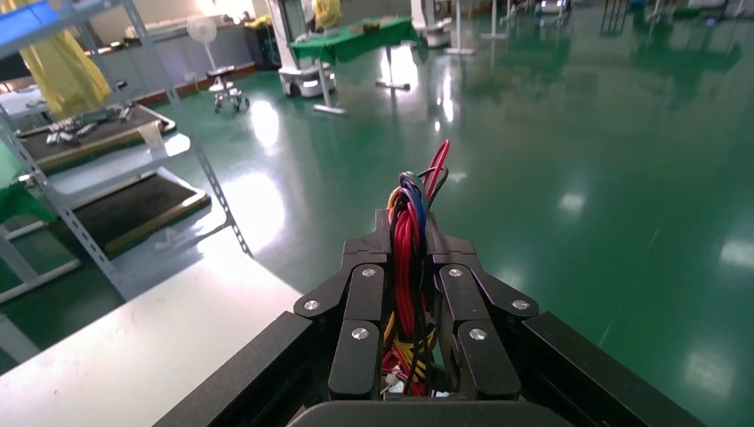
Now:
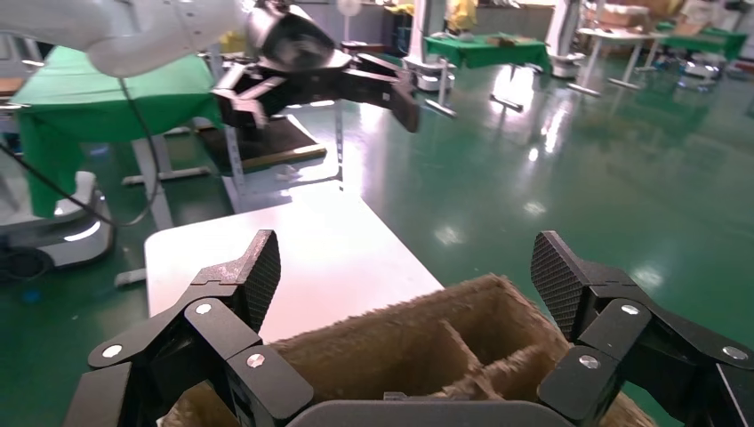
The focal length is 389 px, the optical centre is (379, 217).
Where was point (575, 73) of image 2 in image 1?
[448, 38]
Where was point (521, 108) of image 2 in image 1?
[408, 87]
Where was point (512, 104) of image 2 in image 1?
[398, 85]
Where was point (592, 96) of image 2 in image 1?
[470, 56]
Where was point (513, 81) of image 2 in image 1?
[393, 62]
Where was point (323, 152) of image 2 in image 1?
[205, 200]
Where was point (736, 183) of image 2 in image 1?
[615, 99]
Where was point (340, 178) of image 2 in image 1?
[232, 223]
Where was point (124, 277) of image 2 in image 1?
out of view
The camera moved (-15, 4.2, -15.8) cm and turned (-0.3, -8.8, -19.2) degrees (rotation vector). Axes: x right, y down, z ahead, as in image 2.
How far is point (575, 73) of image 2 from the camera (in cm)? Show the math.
In image 1: (448, 38)
Lens distortion: small
Corrected for the turn = (448, 38) rotated by (0.3, 8.8, 19.2) degrees = (571, 71)
Parallax in x = 571 - 575 = -4 px, too small to triangulate
Depth by eye ≈ 564.3 cm
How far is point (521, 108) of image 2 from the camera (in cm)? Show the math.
In image 1: (408, 87)
Lens distortion: small
Corrected for the turn = (408, 87) rotated by (0.3, 8.8, 19.2) degrees = (512, 108)
Parallax in x = 512 - 521 = -9 px, too small to triangulate
Depth by eye ≈ 415.0 cm
